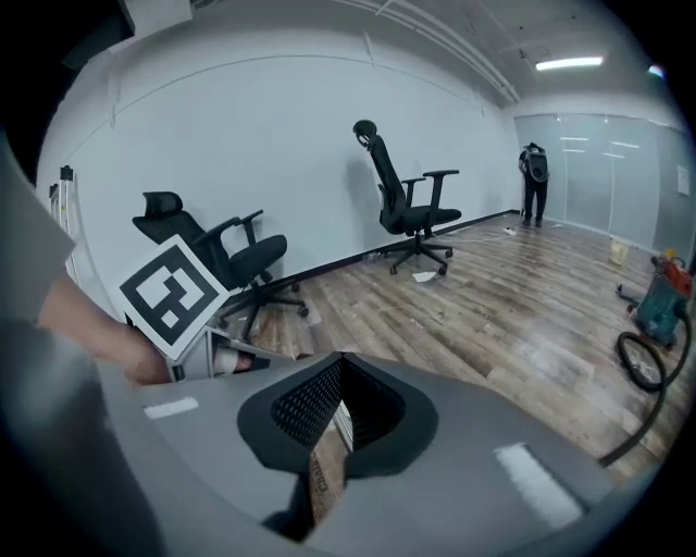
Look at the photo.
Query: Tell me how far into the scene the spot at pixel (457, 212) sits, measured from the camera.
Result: 101.3cm
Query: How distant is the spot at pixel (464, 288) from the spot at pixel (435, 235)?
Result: 136.7cm
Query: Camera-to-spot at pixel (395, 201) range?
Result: 106.8cm
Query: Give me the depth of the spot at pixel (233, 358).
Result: 11.4cm
